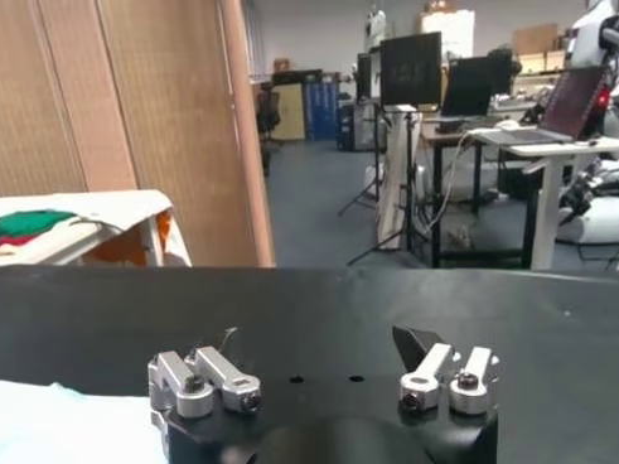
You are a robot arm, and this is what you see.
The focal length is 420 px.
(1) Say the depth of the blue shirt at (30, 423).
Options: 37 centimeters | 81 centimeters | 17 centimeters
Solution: 37 centimeters
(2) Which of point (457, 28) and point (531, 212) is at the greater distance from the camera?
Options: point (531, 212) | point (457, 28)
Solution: point (457, 28)
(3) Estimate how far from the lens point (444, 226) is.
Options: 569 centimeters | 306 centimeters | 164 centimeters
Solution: 306 centimeters
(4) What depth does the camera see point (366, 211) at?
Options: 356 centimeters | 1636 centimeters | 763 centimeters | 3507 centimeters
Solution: 356 centimeters
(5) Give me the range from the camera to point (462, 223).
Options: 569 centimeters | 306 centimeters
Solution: 306 centimeters
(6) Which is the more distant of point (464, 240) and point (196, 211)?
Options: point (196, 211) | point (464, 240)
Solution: point (464, 240)
